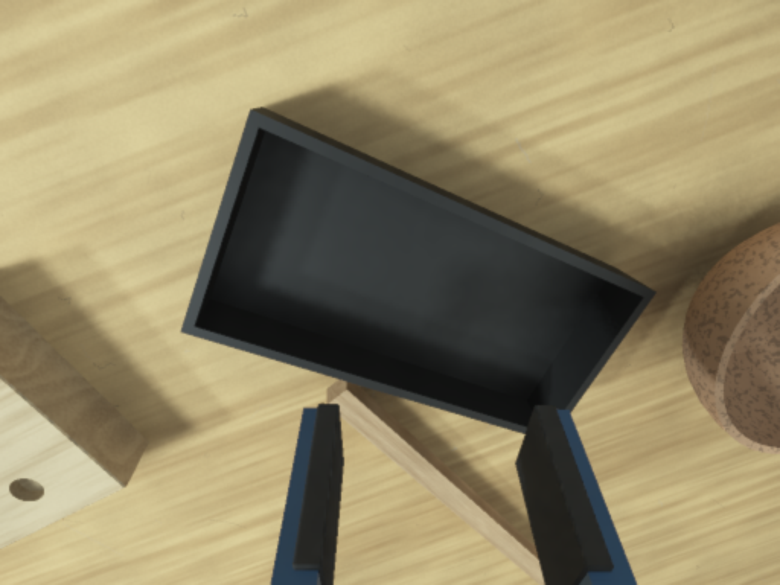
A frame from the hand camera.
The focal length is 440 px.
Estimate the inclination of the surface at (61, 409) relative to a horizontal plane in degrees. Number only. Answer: 90
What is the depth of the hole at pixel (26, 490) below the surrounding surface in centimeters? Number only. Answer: 0.4
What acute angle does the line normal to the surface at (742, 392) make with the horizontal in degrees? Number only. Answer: 35
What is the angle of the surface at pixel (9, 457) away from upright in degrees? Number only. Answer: 90
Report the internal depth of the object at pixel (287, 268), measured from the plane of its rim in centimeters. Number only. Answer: 1.9
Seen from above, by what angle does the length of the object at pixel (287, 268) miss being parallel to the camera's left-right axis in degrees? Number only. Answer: 25
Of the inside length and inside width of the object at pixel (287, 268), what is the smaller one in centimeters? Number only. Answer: 6.0
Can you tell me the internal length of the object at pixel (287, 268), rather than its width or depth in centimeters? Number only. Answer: 12.8
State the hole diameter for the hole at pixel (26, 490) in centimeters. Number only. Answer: 1.0
